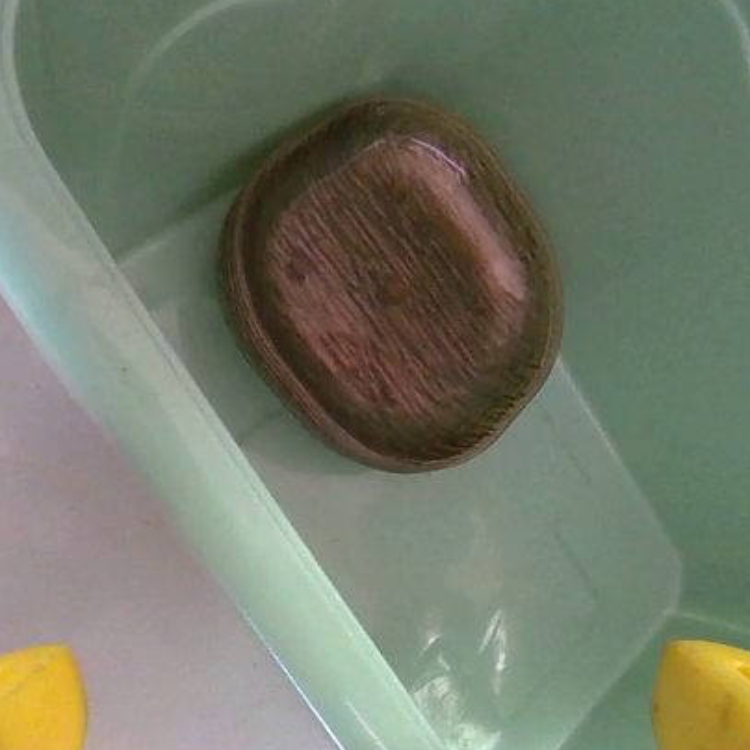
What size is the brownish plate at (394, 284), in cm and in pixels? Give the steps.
True size ≈ 14.3 cm
Opposite edges: (295, 142), (493, 438)
Apparent size = √((493 - 295)² + (438 - 142)²) = 356 px
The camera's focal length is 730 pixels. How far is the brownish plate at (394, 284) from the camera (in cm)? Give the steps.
Distance = focal length · true size / apparent size = 730 · 14.3 / 356 = 29.3 cm
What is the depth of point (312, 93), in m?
0.264
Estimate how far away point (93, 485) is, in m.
0.278
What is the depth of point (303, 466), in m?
0.316
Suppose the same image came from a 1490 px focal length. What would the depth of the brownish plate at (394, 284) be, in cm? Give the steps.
Distance = focal length · true size / apparent size = 1490 · 14.3 / 356 = 59.9 cm
